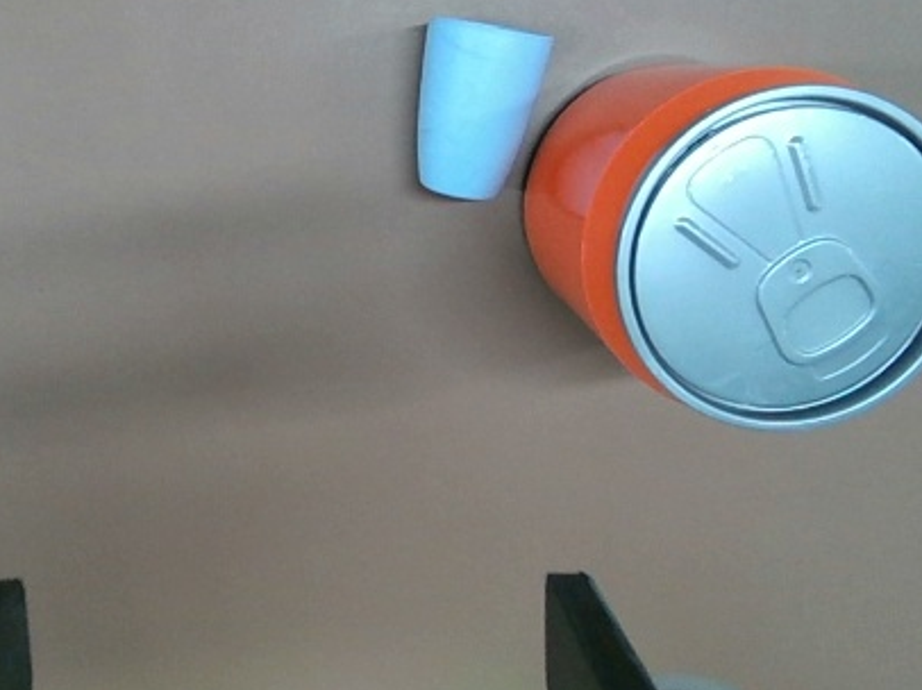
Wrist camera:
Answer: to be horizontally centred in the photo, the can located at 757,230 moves left.
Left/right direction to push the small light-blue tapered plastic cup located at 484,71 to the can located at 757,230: right.
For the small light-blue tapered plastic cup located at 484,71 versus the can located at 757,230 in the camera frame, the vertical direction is up.
